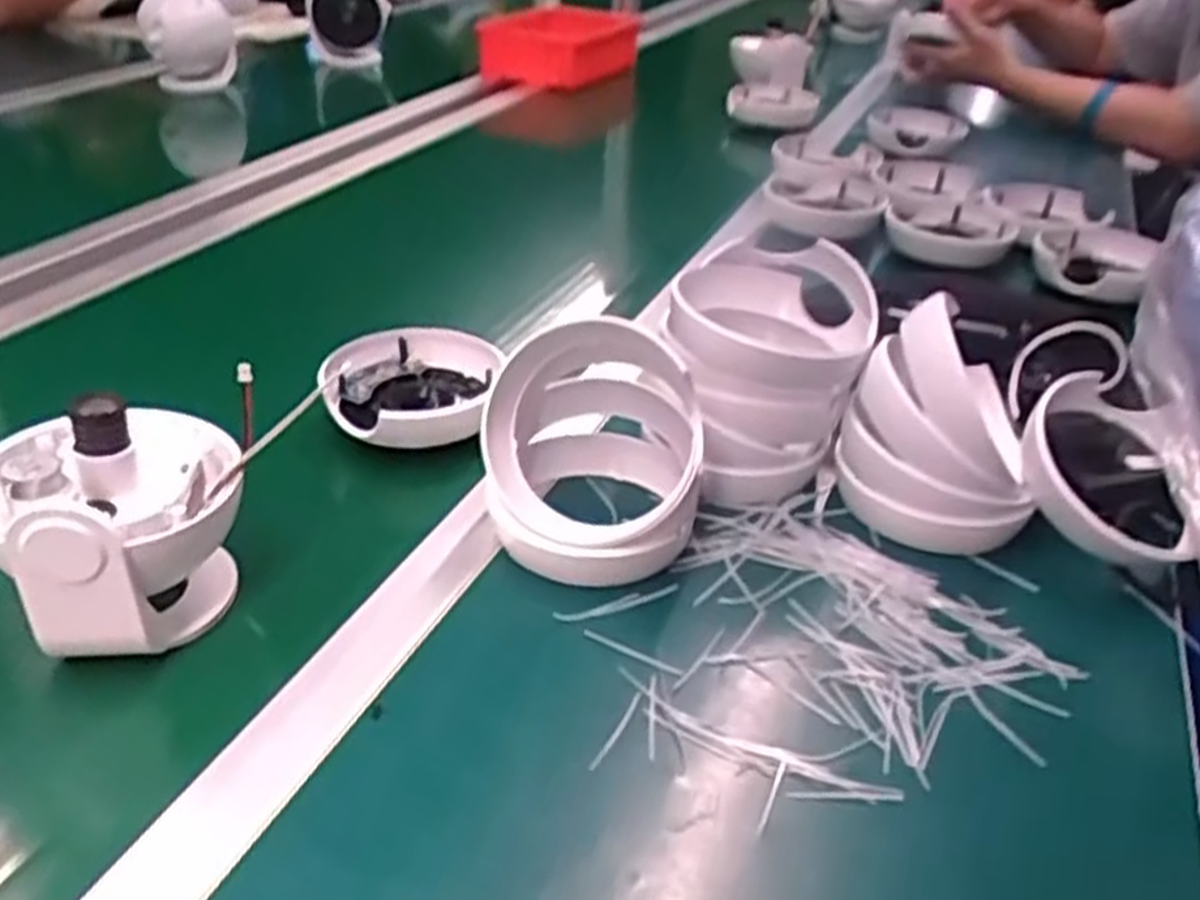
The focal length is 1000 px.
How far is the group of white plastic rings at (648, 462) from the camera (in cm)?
54.0
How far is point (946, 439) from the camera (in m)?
0.52
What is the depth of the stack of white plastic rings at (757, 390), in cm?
60.6
